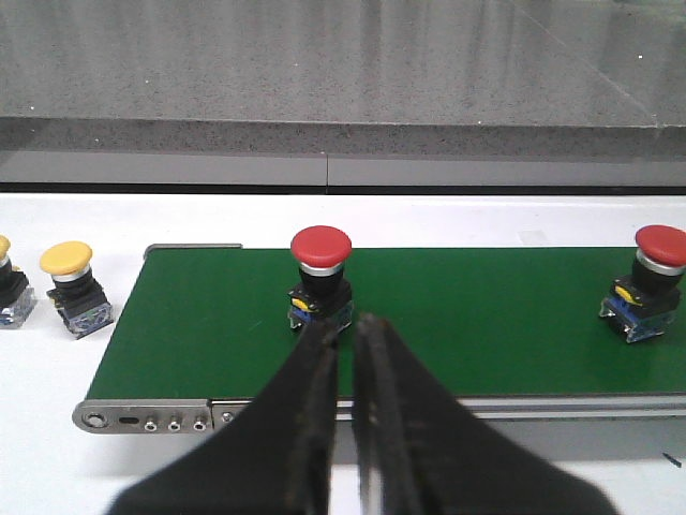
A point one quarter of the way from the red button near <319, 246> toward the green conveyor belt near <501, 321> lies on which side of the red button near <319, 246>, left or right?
right
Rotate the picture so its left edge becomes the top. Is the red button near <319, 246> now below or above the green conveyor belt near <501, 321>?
above
